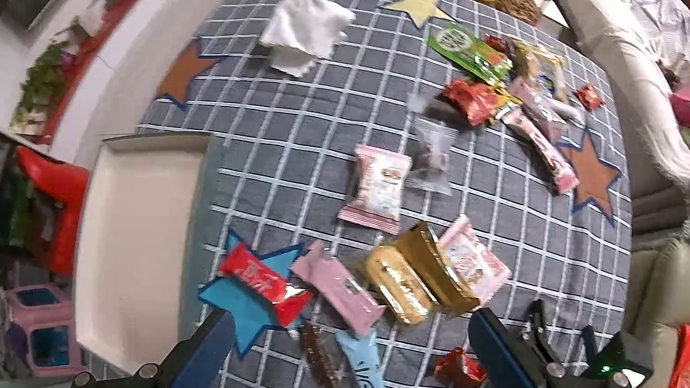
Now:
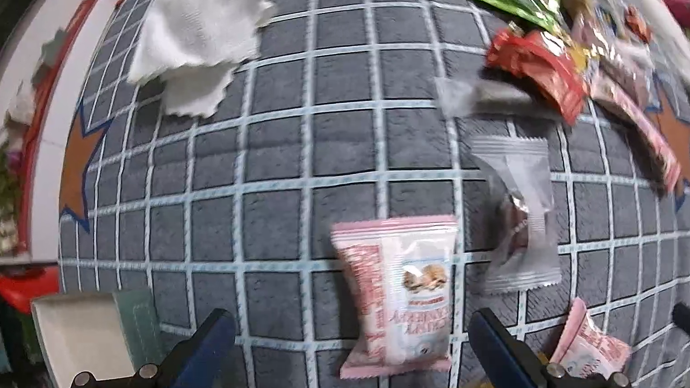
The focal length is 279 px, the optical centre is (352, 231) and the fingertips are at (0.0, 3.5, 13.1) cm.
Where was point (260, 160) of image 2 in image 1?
[316, 104]
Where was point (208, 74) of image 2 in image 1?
[302, 56]
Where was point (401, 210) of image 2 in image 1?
[374, 141]
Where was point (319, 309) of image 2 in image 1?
[323, 172]
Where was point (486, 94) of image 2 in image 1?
[434, 104]
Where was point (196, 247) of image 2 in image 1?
[267, 132]
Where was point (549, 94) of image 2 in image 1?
[465, 111]
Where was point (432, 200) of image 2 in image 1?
[389, 140]
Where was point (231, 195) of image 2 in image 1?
[296, 114]
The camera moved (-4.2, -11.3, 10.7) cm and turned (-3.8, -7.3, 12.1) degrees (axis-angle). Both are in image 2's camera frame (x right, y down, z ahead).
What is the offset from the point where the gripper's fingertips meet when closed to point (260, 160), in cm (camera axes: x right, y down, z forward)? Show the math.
Same point in image 1: (316, 104)
Lens distortion: too large to triangulate
Depth ≈ 20.7 cm
Right of the camera ≈ -7.3 cm
Down from the camera ≈ -5.6 cm
From the fingertips = (right, down, depth) - fingertips = (-7.3, -5.6, 20.7) - (0.0, 3.5, 13.1) = (-7.3, -9.1, 7.6) cm
Between the fingers? no
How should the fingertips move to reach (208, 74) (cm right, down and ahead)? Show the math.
Same point in image 1: (302, 56)
Lens distortion: too large to triangulate
Depth ≈ 21.4 cm
Right of the camera ≈ -14.1 cm
Down from the camera ≈ -15.4 cm
From the fingertips = (right, down, depth) - fingertips = (-14.1, -15.4, 21.4) - (0.0, 3.5, 13.1) = (-14.1, -18.9, 8.3) cm
Between the fingers? no
